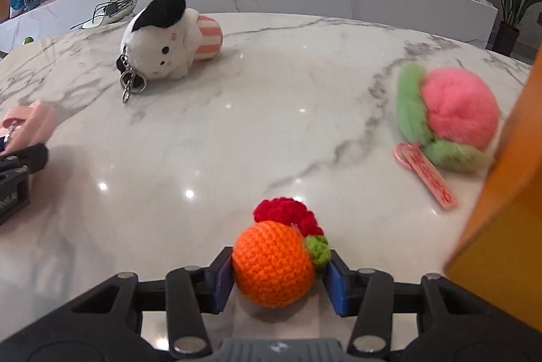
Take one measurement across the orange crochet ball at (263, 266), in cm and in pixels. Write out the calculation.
Real size: about 3.0 cm
Endpoints: (235, 279), (306, 249)
Size in pixels = sqrt((306 - 235)^2 + (279 - 249)^2) = 77 px
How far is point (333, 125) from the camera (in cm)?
24.8
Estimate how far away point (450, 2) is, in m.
1.095
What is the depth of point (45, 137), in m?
0.161
